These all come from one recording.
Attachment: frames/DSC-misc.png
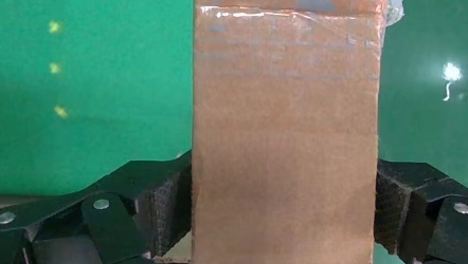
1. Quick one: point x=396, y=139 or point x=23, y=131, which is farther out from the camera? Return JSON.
{"estimate": "point x=396, y=139"}
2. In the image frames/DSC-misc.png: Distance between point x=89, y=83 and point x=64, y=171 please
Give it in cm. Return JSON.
{"estimate_cm": 11}
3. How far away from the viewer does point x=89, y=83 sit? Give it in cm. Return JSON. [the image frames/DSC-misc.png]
{"estimate_cm": 55}
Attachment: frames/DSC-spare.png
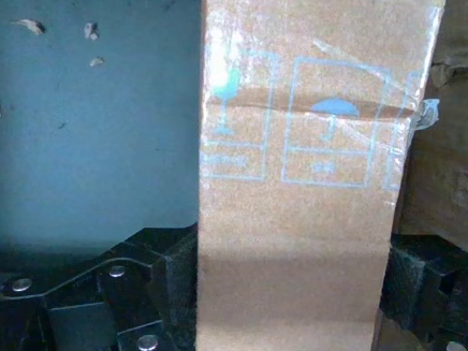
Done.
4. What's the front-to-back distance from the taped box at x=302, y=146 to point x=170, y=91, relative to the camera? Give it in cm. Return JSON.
{"estimate_cm": 18}
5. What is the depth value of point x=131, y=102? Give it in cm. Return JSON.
{"estimate_cm": 30}
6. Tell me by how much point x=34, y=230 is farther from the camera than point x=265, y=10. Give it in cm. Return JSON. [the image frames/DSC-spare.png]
{"estimate_cm": 21}
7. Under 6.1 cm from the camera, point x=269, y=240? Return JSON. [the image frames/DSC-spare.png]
{"estimate": false}
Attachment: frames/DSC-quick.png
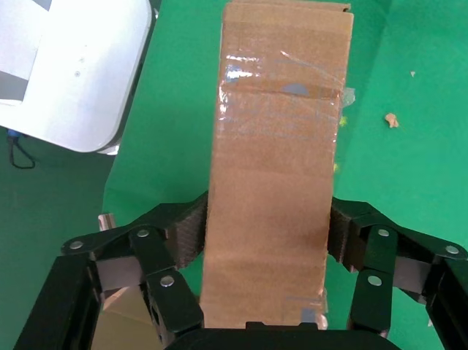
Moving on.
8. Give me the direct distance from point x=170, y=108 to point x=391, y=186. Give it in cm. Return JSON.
{"estimate_cm": 28}
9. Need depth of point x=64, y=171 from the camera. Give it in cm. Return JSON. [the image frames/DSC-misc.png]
{"estimate_cm": 54}
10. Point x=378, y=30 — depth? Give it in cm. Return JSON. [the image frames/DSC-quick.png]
{"estimate_cm": 36}
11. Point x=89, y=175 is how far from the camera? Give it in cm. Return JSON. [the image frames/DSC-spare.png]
{"estimate_cm": 31}
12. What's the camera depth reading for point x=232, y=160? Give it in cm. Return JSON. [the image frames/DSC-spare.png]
{"estimate_cm": 12}
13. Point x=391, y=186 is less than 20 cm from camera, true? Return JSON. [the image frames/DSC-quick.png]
{"estimate": false}
